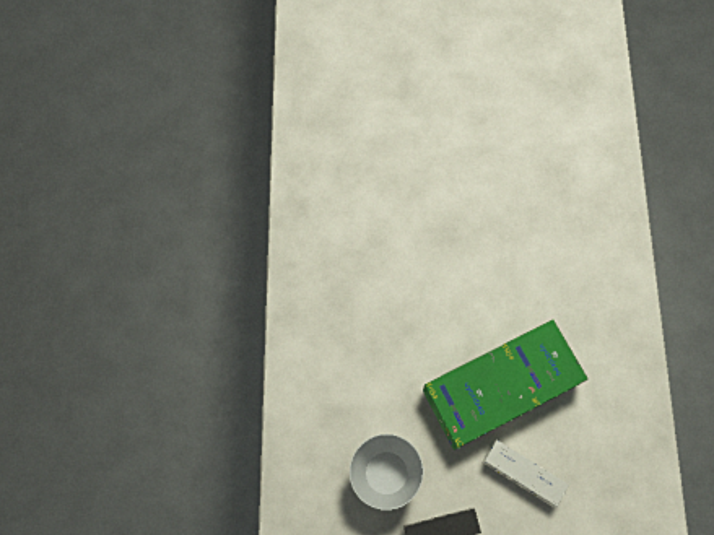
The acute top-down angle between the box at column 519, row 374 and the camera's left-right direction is 26°.
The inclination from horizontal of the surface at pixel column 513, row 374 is 0°.
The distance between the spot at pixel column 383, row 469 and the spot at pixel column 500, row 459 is 14 centimetres.
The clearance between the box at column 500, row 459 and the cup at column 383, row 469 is 8 centimetres.
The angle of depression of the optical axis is 71°.
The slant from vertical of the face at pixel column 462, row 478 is 90°.
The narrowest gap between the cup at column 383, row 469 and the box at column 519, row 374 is 5 centimetres.
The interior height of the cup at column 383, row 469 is 6 centimetres.
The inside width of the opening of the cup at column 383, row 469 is 8 centimetres.
